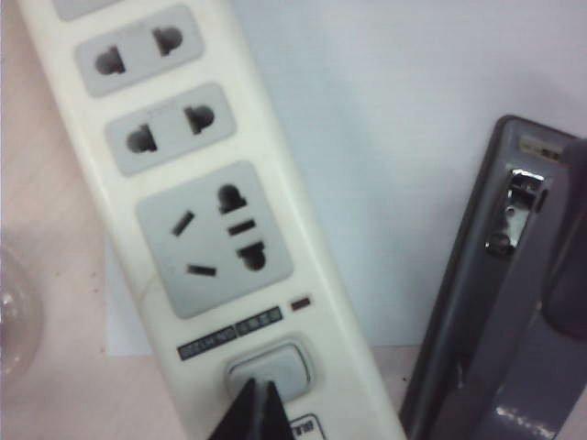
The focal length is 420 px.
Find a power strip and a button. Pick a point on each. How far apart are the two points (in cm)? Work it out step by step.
Power strip: at (178, 141), depth ≈ 11.3 cm
Button: at (282, 364), depth ≈ 11.1 cm
Difference in the image plane ≈ 6.6 cm
Depth difference = 11.3 - 11.1 = 0.2 cm
Distance = √(difference in the image plane² + depth difference²) = √(6.6² + 0.2²) = 6.6 cm
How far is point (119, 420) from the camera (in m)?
0.146
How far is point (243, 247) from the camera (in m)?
0.112
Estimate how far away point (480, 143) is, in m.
0.148
